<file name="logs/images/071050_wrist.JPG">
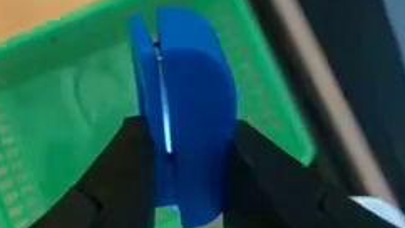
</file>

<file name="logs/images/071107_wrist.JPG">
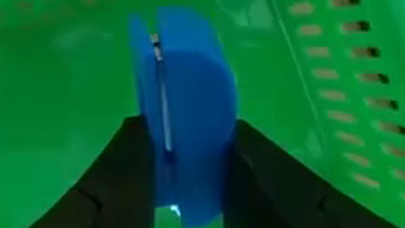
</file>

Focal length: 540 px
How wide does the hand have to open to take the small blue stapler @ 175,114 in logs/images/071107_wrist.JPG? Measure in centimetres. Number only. 1.5
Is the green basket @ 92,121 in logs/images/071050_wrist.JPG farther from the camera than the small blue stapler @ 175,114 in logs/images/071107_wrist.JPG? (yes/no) Yes
